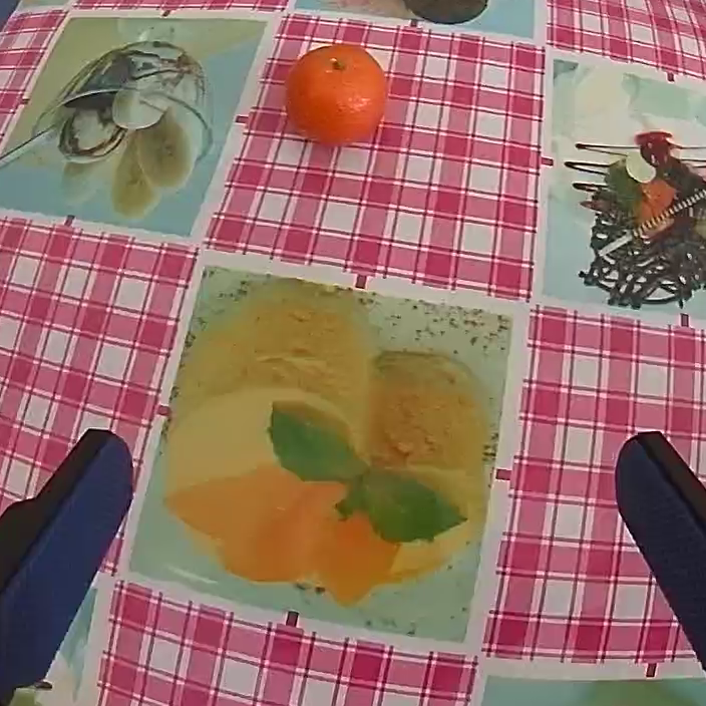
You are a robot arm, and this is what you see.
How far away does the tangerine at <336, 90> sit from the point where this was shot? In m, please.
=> 0.218 metres
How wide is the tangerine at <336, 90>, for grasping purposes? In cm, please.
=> 3.8 centimetres
